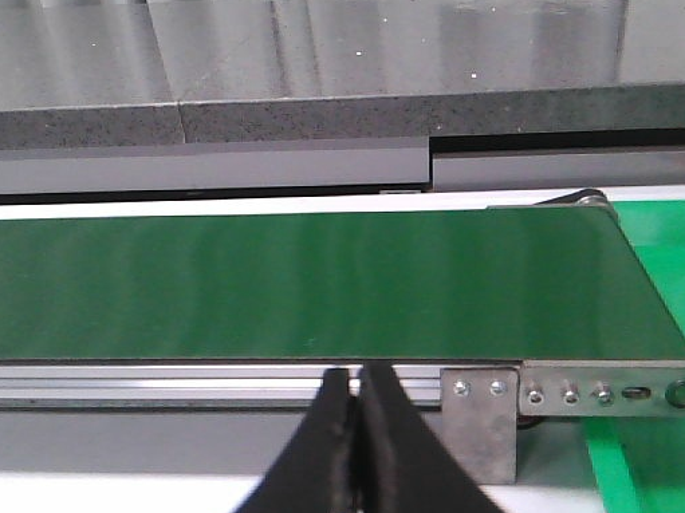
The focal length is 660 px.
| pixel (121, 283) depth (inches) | 14.5 |
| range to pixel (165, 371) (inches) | 12.1 |
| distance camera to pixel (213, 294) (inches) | 13.9 |
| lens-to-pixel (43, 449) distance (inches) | 14.3 |
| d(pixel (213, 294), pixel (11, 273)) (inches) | 5.0 |
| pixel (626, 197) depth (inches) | 22.2 |
